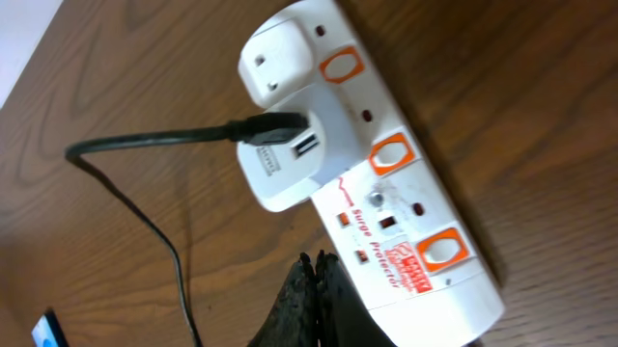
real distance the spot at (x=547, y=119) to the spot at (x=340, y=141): 10cm
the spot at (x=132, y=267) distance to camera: 33cm
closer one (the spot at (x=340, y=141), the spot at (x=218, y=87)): the spot at (x=340, y=141)
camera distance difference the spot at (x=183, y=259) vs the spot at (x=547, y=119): 14cm
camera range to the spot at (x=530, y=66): 15cm
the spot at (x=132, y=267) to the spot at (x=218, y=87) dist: 22cm
